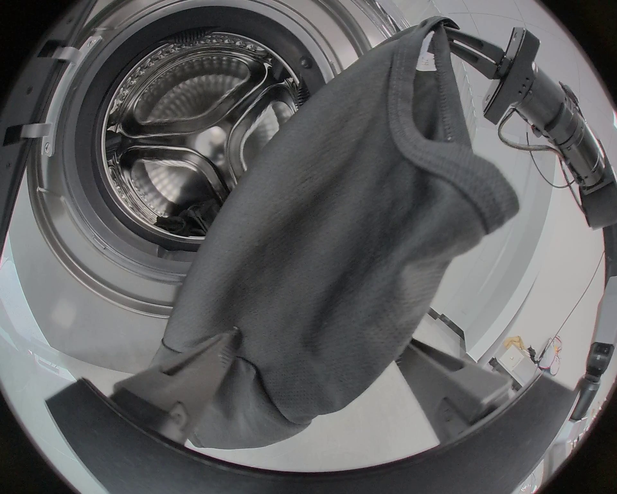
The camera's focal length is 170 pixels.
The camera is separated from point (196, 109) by 26.8 centimetres.
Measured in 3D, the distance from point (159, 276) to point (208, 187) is 29.7 centimetres.
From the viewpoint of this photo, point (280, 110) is 37.2 centimetres away.
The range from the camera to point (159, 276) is 15.6 centimetres.
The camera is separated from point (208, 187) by 37.2 centimetres.
